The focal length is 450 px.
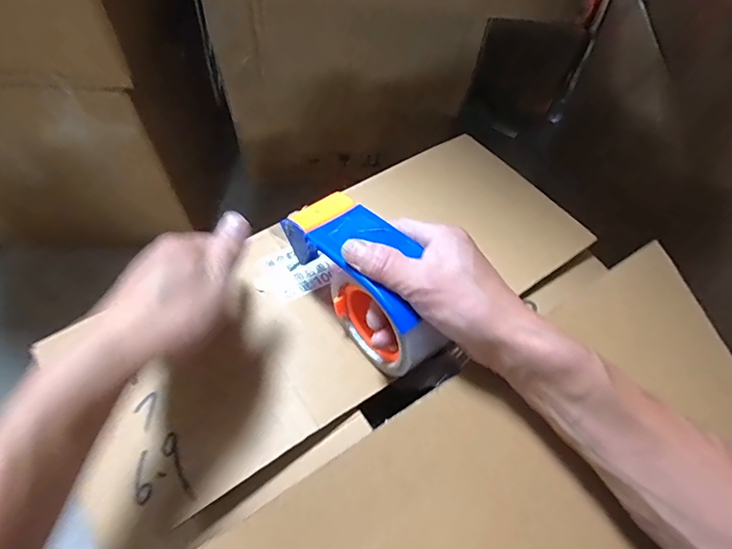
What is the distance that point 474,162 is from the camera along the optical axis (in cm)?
52.3

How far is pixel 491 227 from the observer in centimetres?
51.3

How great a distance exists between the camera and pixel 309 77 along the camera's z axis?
764 millimetres

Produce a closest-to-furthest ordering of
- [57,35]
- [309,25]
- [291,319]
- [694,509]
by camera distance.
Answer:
[694,509], [291,319], [57,35], [309,25]

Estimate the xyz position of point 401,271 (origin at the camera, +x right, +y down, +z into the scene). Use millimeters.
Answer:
(24, -2, 305)

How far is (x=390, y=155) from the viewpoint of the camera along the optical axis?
35.66 inches

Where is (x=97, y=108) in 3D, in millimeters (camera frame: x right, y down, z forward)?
(-354, -219, 591)

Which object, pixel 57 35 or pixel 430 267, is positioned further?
pixel 57 35

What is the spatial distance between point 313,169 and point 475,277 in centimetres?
68.4

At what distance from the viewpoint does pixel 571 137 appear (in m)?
1.163

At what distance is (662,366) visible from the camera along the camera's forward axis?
42.4cm

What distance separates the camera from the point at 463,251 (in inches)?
12.48

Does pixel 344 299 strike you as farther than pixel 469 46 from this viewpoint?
No

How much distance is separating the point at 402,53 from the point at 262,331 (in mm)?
543

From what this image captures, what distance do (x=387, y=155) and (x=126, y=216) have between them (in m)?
0.509

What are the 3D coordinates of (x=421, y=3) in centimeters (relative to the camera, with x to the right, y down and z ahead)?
(8.0, -39.6, 65.4)

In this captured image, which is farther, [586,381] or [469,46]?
[469,46]

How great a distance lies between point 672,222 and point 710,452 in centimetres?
103.3

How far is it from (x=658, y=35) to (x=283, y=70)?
0.638m

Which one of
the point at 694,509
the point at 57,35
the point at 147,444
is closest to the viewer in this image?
the point at 694,509

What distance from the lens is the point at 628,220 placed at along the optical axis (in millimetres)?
1187

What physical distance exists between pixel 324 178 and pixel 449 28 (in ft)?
1.247

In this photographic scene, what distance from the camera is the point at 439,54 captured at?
28.26 inches
